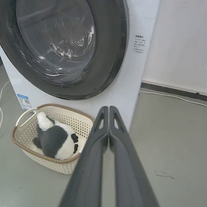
In camera coordinates, the door at column 109, row 57 has a depth of 39.4 centimetres.
The distance of the door at column 109, row 57 from the surface at column 59, row 113 is about 38.9 centimetres.
Between the surface at column 59, row 113 and the surface at column 67, row 171, the one closer to the camera is the surface at column 67, row 171.
The surface at column 151, row 57 appears at a camera distance of 90.1 centimetres.
The surface at column 14, row 59 appears at a camera distance of 53.0 centimetres.
